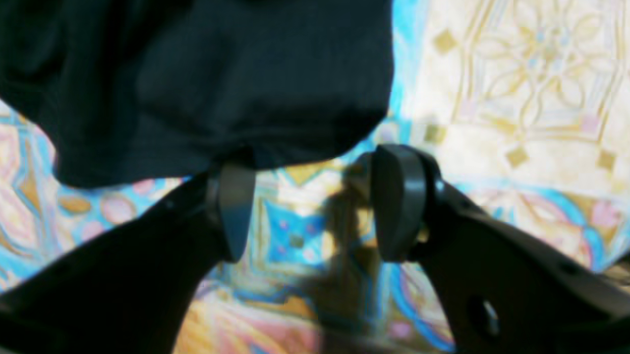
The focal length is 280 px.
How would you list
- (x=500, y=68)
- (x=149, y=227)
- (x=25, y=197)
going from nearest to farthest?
(x=149, y=227) < (x=500, y=68) < (x=25, y=197)

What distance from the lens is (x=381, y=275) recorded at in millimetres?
125

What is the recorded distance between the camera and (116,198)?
0.462 ft

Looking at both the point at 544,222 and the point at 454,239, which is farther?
the point at 544,222

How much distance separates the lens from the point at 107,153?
0.423ft

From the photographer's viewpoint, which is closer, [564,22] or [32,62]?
[564,22]

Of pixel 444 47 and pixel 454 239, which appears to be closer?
pixel 454 239

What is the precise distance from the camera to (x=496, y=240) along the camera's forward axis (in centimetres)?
6.0

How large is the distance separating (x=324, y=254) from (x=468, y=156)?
7.5 cm

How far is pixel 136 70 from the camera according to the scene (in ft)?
0.39

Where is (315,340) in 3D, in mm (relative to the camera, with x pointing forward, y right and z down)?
(144, 0, 86)

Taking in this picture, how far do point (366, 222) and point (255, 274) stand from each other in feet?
0.21

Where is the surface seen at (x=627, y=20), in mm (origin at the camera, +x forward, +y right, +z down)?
(84, 101, -51)

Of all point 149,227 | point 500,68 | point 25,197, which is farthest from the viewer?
point 25,197

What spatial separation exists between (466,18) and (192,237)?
0.375 ft

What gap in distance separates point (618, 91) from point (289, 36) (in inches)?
4.65

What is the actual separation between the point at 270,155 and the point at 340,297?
7.6 centimetres

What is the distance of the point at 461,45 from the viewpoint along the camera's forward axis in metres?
0.10

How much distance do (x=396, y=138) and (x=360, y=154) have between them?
0.052ft

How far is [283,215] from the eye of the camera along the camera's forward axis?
0.13 meters

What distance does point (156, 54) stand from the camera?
115mm

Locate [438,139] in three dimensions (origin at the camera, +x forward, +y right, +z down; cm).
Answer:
(10.8, 4.9, -1.5)

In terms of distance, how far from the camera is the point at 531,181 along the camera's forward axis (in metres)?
0.10
